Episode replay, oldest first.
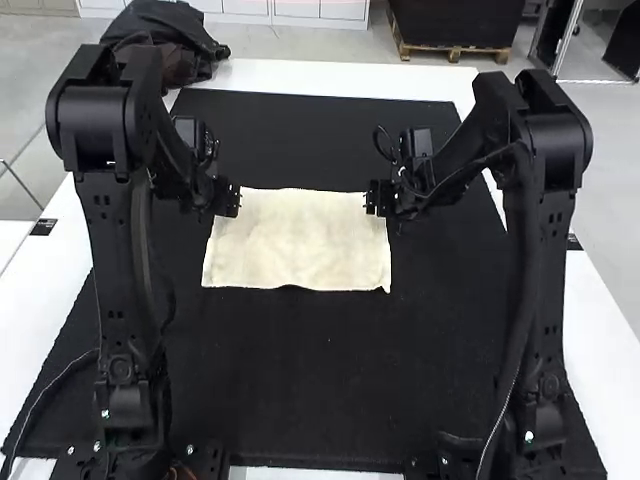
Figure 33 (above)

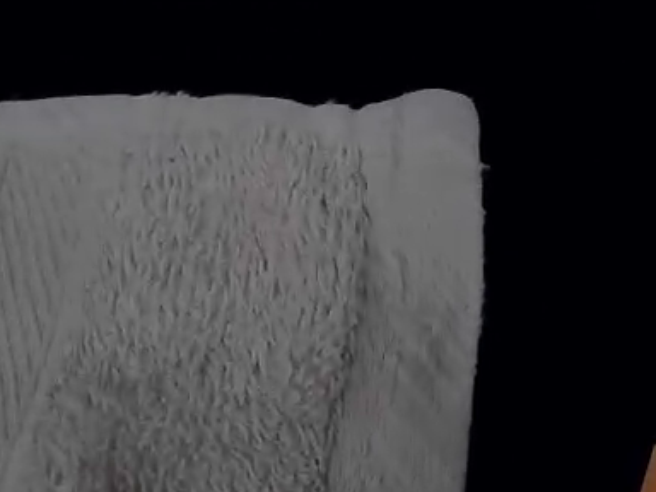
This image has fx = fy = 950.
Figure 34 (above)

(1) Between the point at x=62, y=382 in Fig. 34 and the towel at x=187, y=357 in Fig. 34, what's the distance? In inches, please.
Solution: My estimate is 0.8 in.
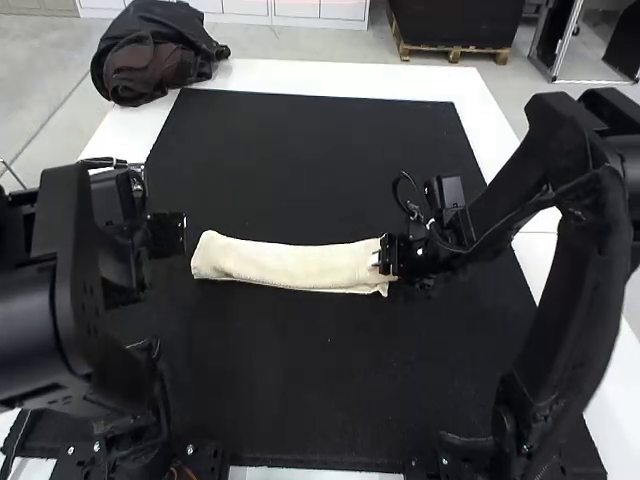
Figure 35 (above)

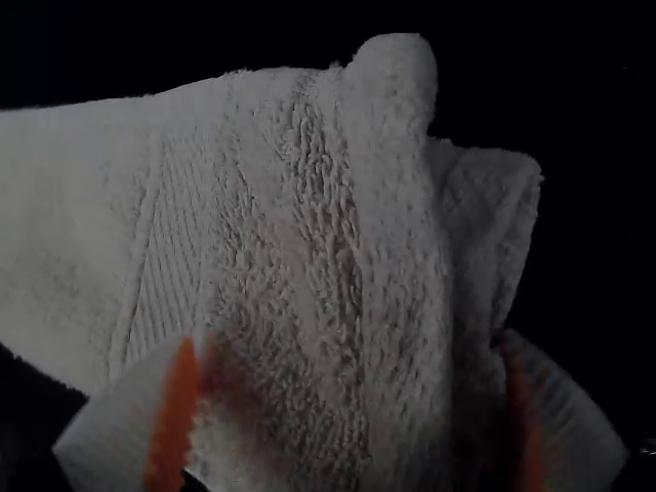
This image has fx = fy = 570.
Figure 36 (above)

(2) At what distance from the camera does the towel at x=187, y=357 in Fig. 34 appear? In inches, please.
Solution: It's roughly 5.5 in from the lens.
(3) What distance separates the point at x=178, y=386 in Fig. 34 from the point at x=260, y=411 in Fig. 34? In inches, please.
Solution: About 0.5 in apart.
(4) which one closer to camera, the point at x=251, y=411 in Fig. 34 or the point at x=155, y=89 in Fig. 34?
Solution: The point at x=251, y=411 in Fig. 34 is closer.
